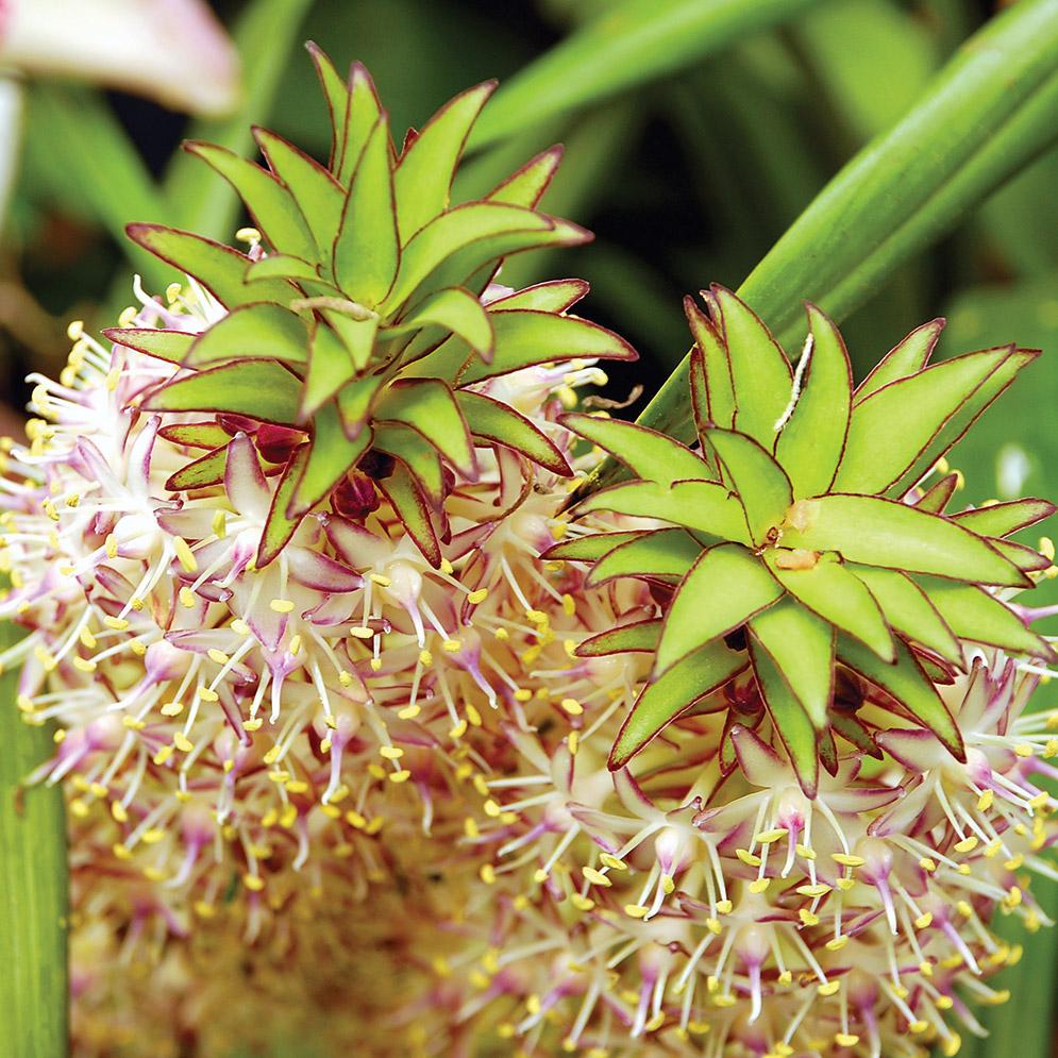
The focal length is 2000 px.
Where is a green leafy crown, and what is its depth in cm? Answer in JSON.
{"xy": [366, 313], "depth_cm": 27.4}
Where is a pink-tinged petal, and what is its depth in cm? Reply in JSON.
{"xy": [246, 480], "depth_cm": 28.0}
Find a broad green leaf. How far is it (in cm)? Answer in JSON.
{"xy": [897, 538], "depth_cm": 27.2}
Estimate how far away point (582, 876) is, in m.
0.317
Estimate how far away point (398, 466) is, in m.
0.286
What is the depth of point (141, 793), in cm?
33.7
